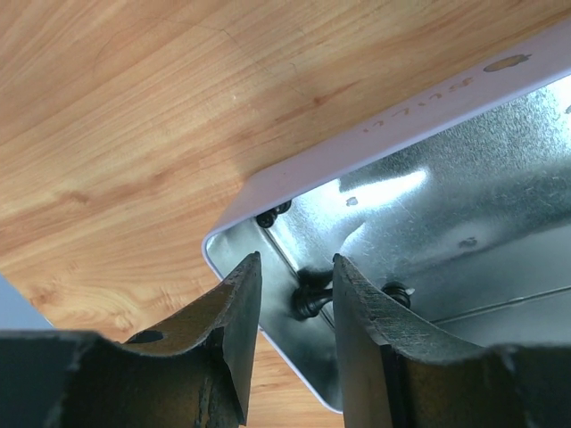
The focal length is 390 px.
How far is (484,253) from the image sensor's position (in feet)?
0.575

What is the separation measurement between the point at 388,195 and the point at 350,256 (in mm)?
40

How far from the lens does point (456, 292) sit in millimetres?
190

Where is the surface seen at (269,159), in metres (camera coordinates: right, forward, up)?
(-0.007, 0.179, 0.025)

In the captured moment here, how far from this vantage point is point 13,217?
244 millimetres

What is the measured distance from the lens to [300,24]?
0.147 meters

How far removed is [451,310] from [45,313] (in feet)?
0.929

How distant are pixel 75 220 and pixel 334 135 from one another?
0.164 meters

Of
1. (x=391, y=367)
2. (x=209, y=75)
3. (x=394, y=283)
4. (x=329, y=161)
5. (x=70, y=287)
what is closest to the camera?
(x=391, y=367)

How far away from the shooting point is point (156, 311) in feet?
0.846

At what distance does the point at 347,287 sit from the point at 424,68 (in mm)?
90

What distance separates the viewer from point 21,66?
0.187 m

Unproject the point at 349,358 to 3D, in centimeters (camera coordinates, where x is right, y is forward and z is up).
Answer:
(1.6, 9.5, -3.6)

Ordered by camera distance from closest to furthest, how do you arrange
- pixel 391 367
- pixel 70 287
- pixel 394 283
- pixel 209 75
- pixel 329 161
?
pixel 391 367 → pixel 329 161 → pixel 209 75 → pixel 394 283 → pixel 70 287

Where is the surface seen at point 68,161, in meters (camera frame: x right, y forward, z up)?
(-0.116, 0.210, 0.028)

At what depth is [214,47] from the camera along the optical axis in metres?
0.159

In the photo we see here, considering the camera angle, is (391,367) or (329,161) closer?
(391,367)

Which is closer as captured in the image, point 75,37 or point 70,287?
point 75,37

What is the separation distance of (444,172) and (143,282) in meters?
0.189

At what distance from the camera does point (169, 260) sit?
0.754ft

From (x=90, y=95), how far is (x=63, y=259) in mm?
120

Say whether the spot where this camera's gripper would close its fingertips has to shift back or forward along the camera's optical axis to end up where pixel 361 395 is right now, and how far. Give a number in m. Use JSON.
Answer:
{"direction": "back", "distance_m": 0.073}

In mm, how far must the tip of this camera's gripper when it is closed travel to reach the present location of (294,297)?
55

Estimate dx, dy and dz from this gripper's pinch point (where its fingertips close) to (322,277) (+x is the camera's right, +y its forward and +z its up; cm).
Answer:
(1.5, 5.5, -1.5)

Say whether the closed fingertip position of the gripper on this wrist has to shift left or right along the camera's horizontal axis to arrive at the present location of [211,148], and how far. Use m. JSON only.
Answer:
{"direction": "left", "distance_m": 0.040}

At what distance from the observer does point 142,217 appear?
0.218 meters

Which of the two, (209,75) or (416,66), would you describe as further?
(209,75)
